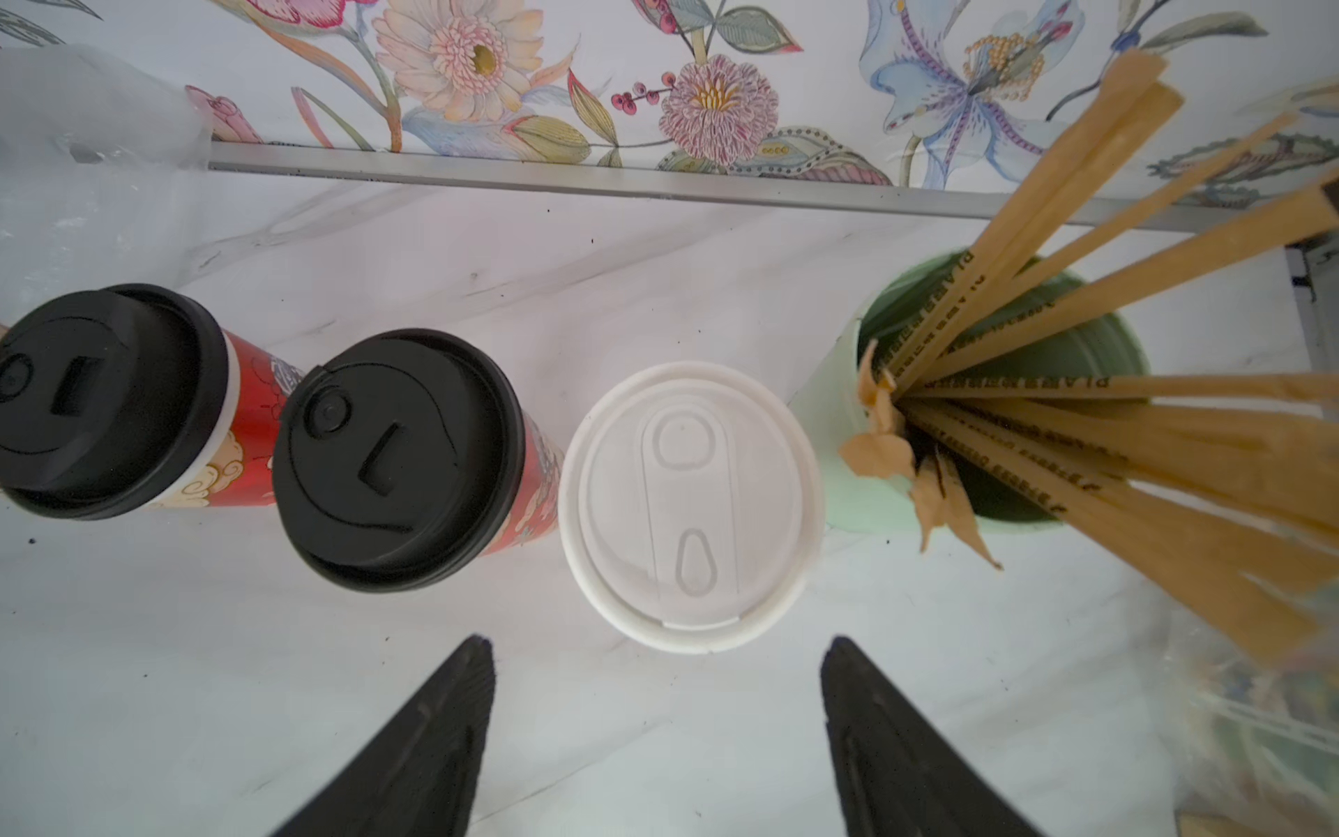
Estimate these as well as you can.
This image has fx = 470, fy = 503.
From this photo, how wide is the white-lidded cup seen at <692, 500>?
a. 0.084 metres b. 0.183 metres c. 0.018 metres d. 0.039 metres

a. 0.084 metres

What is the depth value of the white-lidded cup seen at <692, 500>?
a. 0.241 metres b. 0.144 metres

b. 0.144 metres

